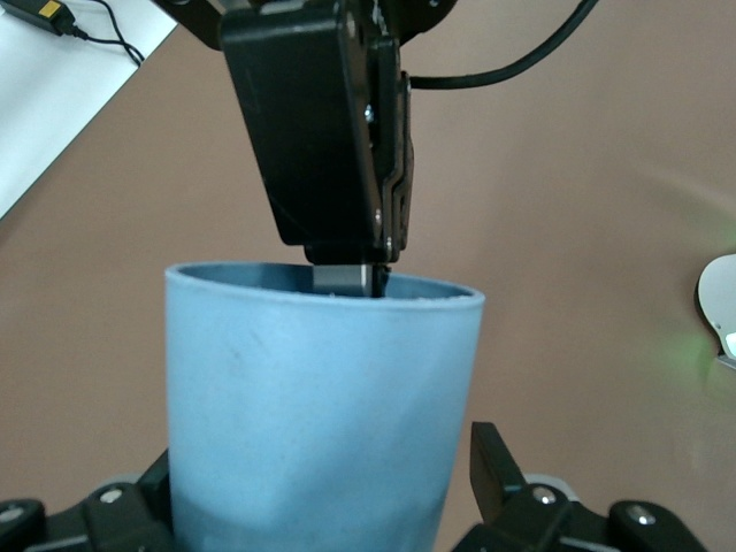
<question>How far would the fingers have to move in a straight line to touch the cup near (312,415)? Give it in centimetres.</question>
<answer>8.2</answer>
